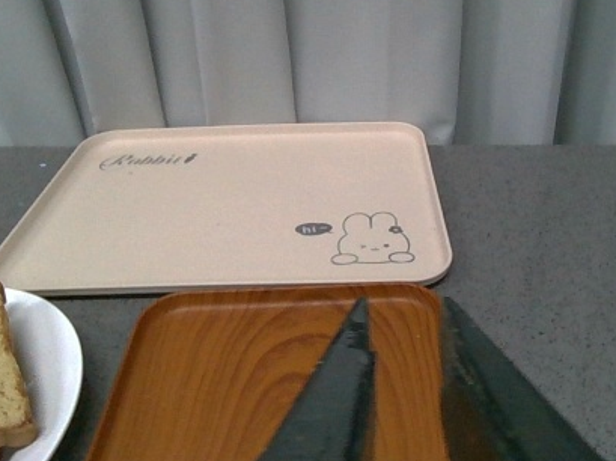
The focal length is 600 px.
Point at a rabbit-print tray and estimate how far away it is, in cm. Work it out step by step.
Pixel: (151, 211)
Edge pixels: (24, 216), (439, 200)
Apparent size = √((439 - 24)² + (216 - 200)²) = 415 px
True size ≈ 37.8 cm
Depth = focal length × true size / apparent size = 600 × 37.8 / 415 = 54.7 cm
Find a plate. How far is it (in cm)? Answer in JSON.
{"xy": [44, 335], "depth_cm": 39.1}
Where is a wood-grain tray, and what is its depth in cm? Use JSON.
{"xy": [214, 369], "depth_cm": 39.4}
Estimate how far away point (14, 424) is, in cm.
31.4
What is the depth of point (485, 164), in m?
0.614
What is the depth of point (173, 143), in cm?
65.8
